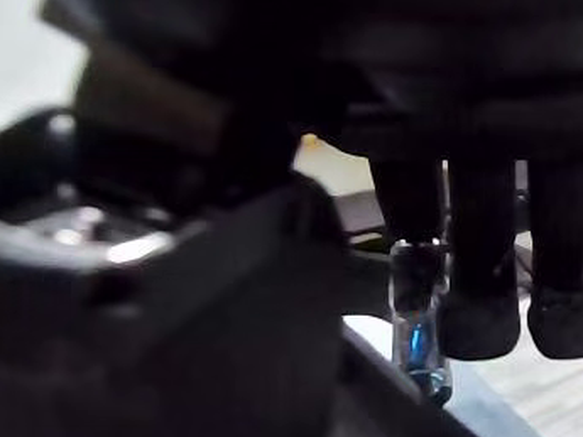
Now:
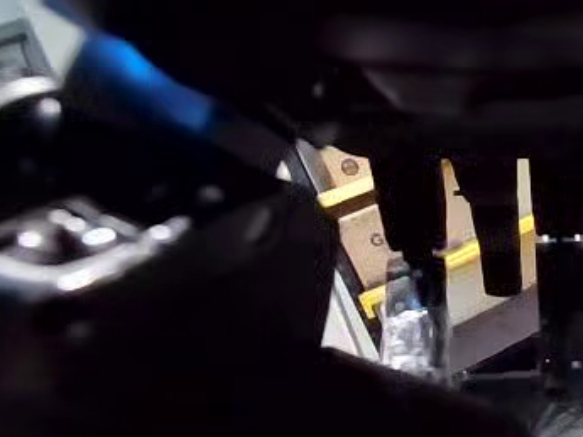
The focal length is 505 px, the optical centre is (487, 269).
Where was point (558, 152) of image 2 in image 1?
on the gripper
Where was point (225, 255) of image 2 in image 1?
moved
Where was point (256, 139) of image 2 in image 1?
on the gripper
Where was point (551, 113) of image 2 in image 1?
on the gripper
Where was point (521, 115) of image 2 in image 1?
on the gripper
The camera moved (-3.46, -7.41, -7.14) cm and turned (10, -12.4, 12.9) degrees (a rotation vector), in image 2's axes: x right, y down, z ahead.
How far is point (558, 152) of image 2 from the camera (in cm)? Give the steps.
Same point in image 1: it moves with the camera, so can't triangulate
Depth ≈ 7.5 cm
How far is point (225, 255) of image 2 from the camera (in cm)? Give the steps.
Same point in image 1: it moved, so can't triangulate
Depth ≈ 5.6 cm
